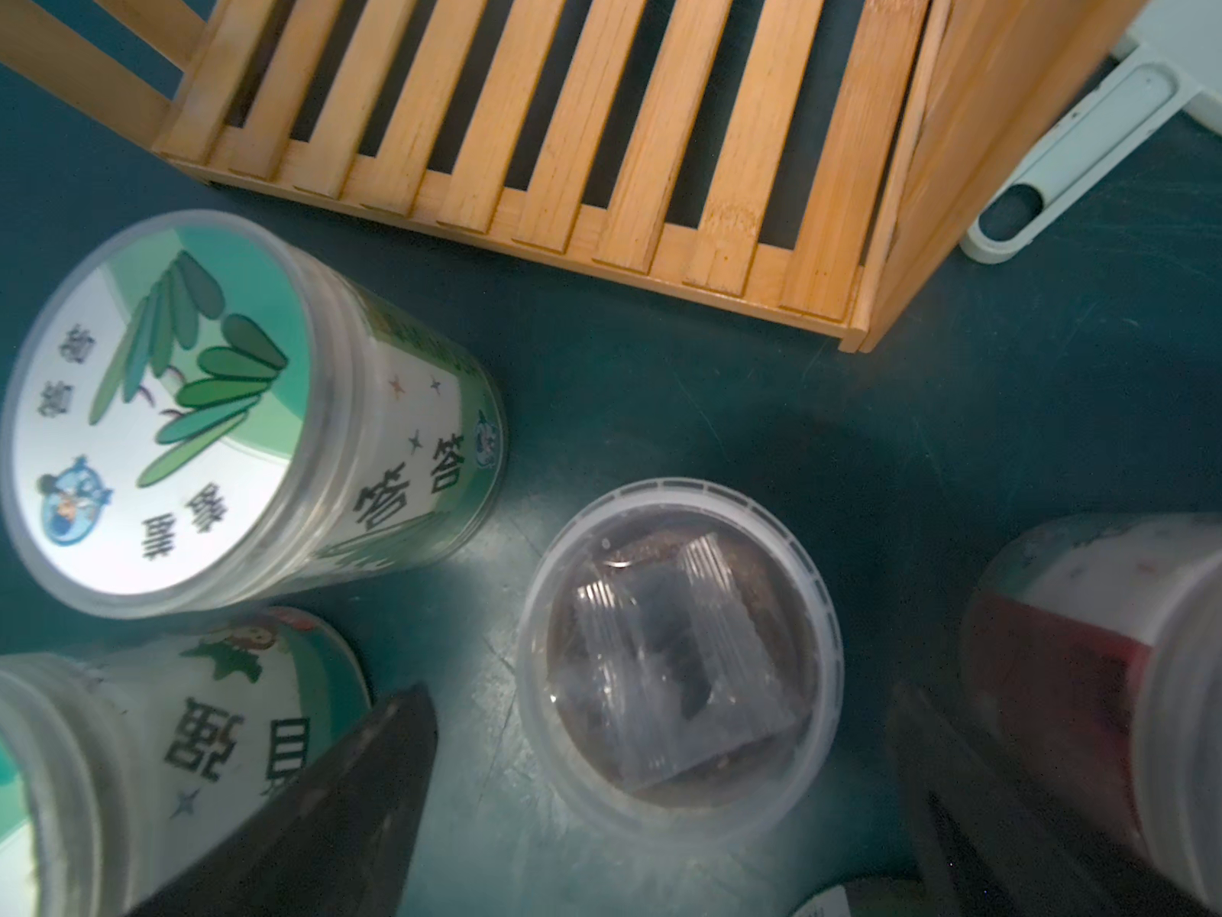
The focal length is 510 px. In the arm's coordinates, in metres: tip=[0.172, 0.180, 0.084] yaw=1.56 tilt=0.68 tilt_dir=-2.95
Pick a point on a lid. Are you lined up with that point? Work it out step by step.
Lid: at (681, 644)
Where the gripper would land, going straight down: (670, 697)
Offset right in the image: about 0.002 m
Offset up in the image: about 0.010 m
Image right, in the arm's axes = (cos(yaw), sin(yaw)) = (cos(1.56), sin(1.56)) = (0.011, 1.000)
Image up, in the arm's axes = (-sin(yaw), cos(yaw)) = (-1.000, 0.011)
Move = offset right * image right + offset up * image up = 0.002 * (0.011, 1.000) + 0.010 * (-1.000, 0.011) = (-0.010, 0.002) m
Target = tip + move = (0.172, 0.180) + (-0.010, 0.002) = (0.162, 0.182) m
Length of the move = sqrt((-0.010)^2 + 0.002^2) = 0.010 m
Lined up (within 0.02 m)? 0.010 < 0.02, so yes
